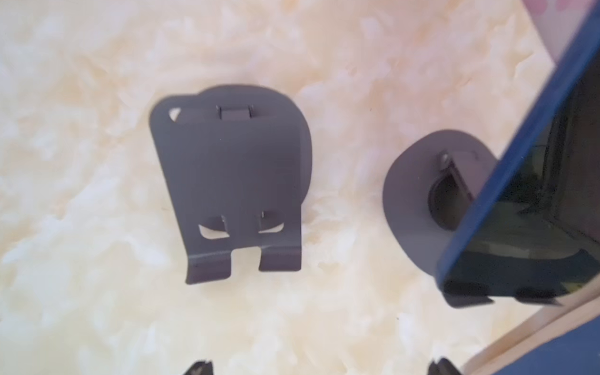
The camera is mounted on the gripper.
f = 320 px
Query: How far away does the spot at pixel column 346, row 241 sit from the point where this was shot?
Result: Maybe 18.7 cm.
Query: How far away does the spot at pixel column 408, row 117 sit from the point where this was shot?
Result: Maybe 20.0 cm.
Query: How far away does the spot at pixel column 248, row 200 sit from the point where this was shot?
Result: Maybe 15.2 cm.
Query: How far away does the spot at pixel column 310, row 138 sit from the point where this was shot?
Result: Maybe 19.5 cm.
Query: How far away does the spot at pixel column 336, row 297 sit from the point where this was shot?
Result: Maybe 18.2 cm.
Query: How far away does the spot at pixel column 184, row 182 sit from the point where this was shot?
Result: Maybe 14.2 cm.
